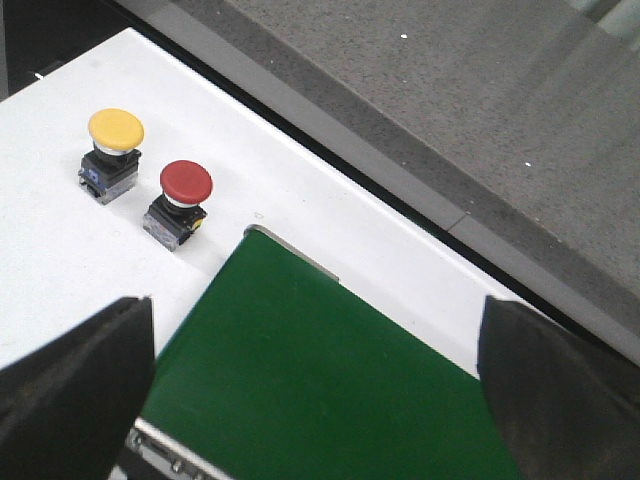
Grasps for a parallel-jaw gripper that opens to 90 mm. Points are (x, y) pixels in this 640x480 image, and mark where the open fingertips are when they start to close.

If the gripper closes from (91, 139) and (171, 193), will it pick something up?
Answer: No

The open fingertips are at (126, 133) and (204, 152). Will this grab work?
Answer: No

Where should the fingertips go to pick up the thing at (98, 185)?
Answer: [[69, 145], [153, 160]]

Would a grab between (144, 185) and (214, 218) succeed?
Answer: Yes

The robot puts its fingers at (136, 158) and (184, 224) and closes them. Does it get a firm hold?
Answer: No

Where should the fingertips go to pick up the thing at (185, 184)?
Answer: [[140, 189], [216, 215]]

